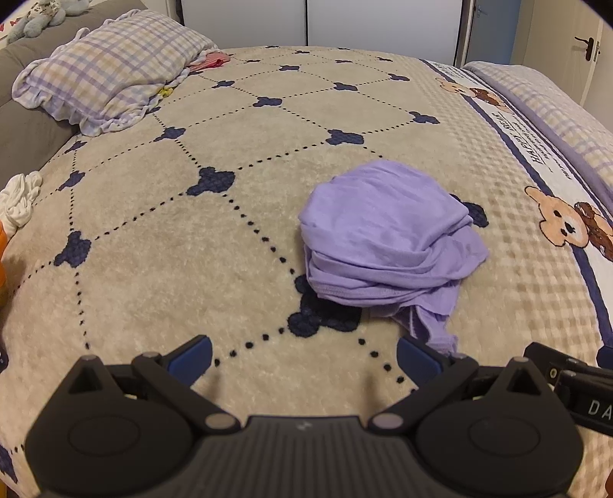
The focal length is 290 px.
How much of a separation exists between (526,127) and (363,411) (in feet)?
2.64

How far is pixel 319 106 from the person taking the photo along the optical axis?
49.1 centimetres

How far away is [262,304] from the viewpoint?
232 mm

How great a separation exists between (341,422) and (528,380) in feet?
0.23

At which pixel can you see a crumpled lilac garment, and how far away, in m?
(387, 238), 0.215 m

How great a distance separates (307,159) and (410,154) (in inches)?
6.13

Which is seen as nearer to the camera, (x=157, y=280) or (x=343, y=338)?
(x=343, y=338)

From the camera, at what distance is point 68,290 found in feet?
0.79

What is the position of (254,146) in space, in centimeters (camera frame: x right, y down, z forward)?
(-7.3, -18.0, 38.9)

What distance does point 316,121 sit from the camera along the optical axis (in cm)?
44.5

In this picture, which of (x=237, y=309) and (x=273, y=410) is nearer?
(x=273, y=410)

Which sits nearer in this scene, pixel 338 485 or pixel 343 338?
pixel 338 485

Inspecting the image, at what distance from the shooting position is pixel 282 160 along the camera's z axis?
1.180ft

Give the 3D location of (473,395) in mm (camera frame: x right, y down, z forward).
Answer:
(61, 45, 83)

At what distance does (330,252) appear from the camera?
20.4 cm

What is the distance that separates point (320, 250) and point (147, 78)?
0.74 m

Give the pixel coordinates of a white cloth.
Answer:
[19,199]

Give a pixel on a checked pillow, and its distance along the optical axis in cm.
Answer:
(111, 73), 47.7 cm

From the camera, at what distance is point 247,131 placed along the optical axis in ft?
1.39

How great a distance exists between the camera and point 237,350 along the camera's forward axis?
0.678 feet

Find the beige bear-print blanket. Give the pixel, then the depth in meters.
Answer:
(192,238), 0.276 meters
